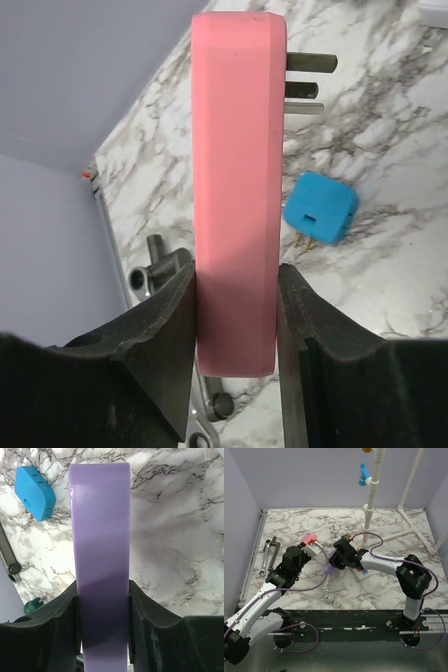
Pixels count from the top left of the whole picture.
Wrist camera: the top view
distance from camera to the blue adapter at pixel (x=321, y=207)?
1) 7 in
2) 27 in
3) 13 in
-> 3) 13 in
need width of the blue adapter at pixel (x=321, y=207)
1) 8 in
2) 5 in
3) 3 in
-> 3) 3 in
